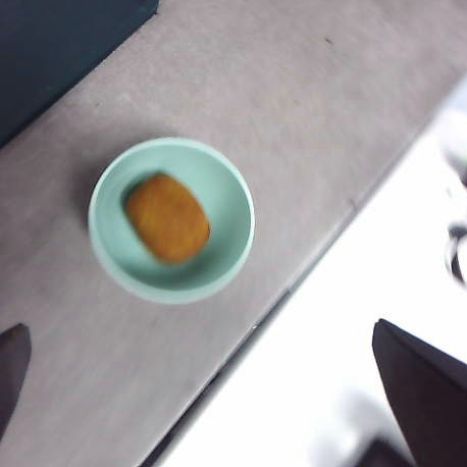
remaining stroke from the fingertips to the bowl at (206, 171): 25.0 cm
